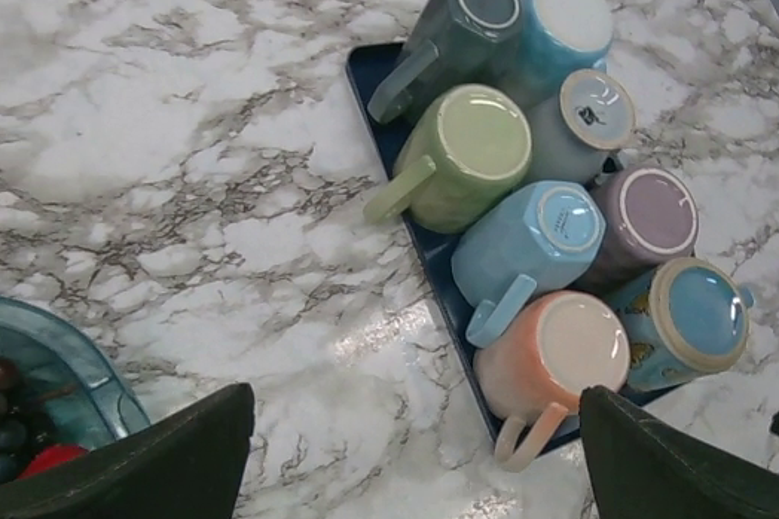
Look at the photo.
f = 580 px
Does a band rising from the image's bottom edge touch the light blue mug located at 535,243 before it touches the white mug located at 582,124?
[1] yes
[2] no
1
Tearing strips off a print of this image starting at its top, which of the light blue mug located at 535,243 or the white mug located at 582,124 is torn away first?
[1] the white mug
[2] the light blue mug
1
